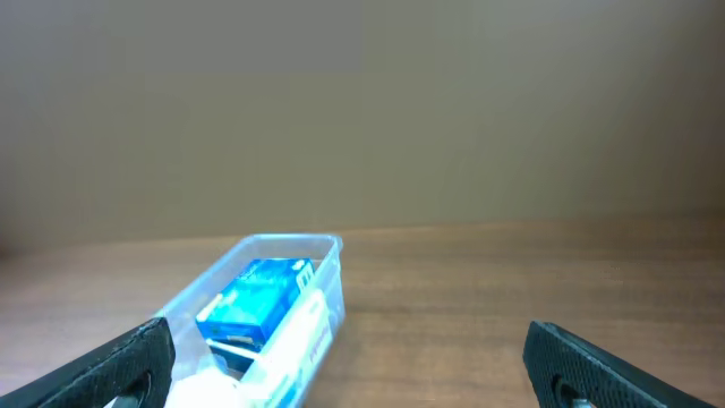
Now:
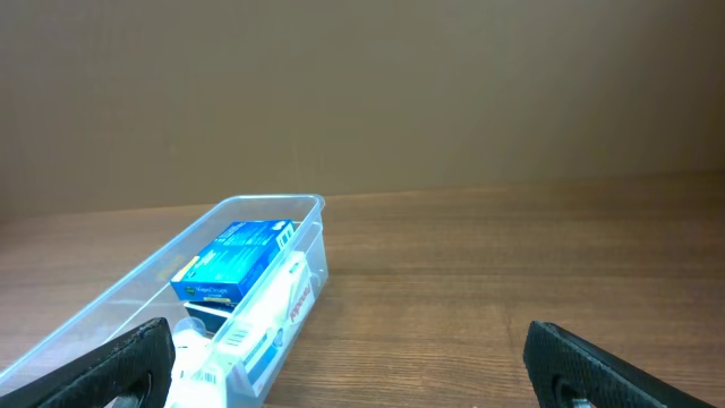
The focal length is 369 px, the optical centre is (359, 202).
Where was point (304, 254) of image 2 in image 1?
[322, 293]
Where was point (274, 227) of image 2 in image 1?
[294, 266]
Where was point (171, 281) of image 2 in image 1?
[196, 320]
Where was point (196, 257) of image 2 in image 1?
[219, 295]
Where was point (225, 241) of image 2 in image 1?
[247, 280]
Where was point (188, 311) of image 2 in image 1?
[211, 349]
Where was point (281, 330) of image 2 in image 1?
[301, 370]
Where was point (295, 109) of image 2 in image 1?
[313, 148]
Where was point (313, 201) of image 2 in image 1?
[331, 241]
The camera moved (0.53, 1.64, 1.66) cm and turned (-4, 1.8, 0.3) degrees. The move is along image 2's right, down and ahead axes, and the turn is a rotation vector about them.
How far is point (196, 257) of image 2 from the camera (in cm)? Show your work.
Match in image 1: (219, 295)
Lens distortion: small
Corrected for the turn = (219, 295) rotated by (4, -1.8, -0.3) degrees = (208, 270)
Shift in y = 270 − 257 = 13 px
Pixels from centre = 270 − 202 = 68 px
Depth = (focal length × move down − pixels from centre × move ahead) / shift = (369 × 1.64 − 68 × 1.66) / 13 = (605.16 − 112.88) / 13 = 492.28 / 13 = 37.9 cm
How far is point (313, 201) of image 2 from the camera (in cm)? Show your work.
Match in image 1: (331, 241)
Lens distortion: small
Corrected for the turn = (331, 241) rotated by (4, -1.8, -0.3) degrees = (320, 215)
Shift in y = 215 − 201 = 14 px
Pixels from centre = 215 − 202 = 13 px
Depth = (focal length × move down − pixels from centre × move ahead) / shift = (369 × 1.64 − 13 × 1.66) / 14 = (605.16 − 21.58) / 14 = 583.58 / 14 = 41.7 cm
